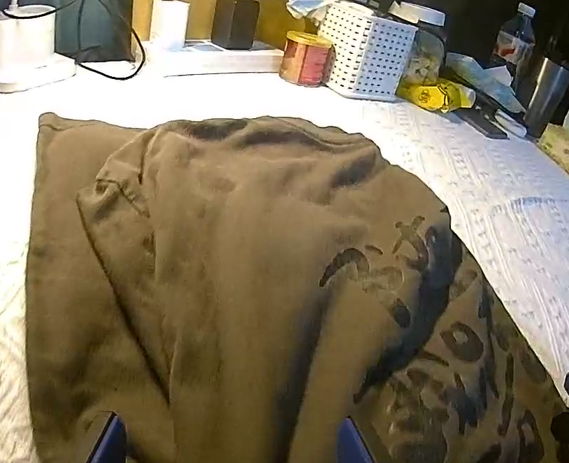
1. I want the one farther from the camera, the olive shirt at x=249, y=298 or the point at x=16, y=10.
point at x=16, y=10
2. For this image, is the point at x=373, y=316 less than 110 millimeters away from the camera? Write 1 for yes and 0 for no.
0
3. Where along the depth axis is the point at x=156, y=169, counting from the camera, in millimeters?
237
